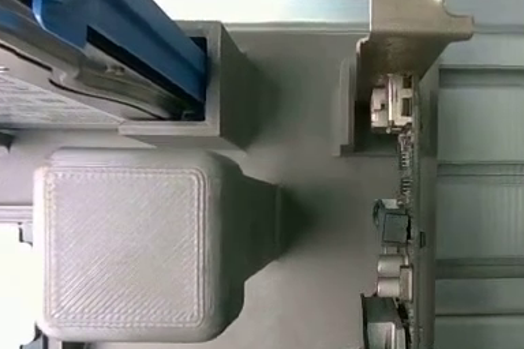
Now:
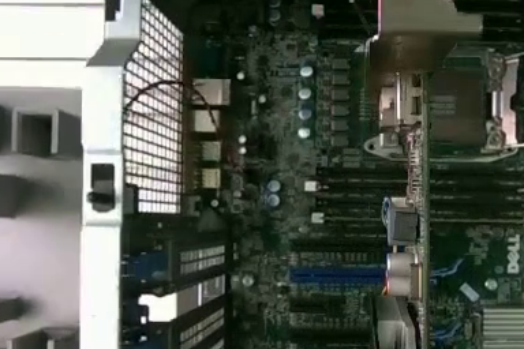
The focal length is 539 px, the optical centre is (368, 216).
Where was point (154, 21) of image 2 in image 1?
out of view
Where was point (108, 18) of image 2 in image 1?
out of view
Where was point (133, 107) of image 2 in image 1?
out of view
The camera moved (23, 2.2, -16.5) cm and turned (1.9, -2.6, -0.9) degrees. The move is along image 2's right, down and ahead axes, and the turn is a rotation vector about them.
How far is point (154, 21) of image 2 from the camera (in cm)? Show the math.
Match in image 1: out of view, so can't triangulate
Depth ≈ 28.4 cm
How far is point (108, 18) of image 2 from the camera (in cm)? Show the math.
Match in image 1: out of view, so can't triangulate
Depth ≈ 23.3 cm
